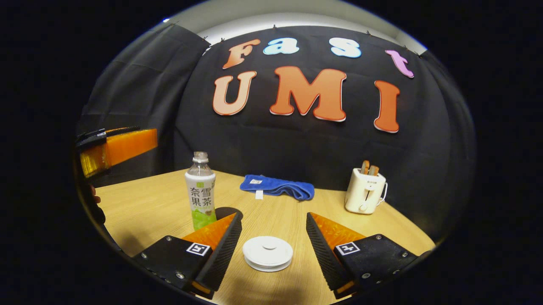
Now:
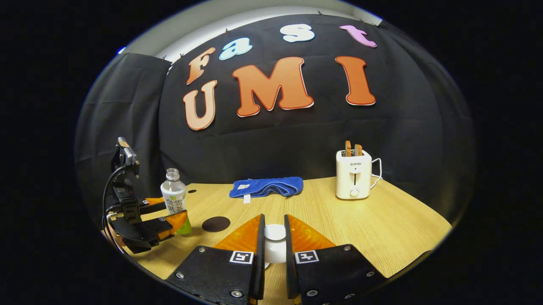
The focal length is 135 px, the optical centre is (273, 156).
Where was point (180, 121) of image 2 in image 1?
[205, 102]
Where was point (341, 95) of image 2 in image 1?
[371, 117]
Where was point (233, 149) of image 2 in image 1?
[255, 143]
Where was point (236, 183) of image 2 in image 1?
[248, 176]
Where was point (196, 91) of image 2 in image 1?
[231, 77]
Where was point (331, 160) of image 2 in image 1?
[344, 175]
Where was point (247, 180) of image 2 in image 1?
[259, 176]
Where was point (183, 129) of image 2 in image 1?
[206, 110]
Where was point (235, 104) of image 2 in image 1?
[269, 100]
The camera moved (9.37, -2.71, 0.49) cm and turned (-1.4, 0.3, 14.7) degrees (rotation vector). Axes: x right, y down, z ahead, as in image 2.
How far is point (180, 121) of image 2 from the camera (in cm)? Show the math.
In image 1: (205, 102)
Lens distortion: too large to triangulate
Depth by eye ≈ 77.4 cm
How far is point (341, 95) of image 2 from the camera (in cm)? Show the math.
In image 1: (371, 117)
Lens distortion: too large to triangulate
Depth by eye ≈ 50.8 cm
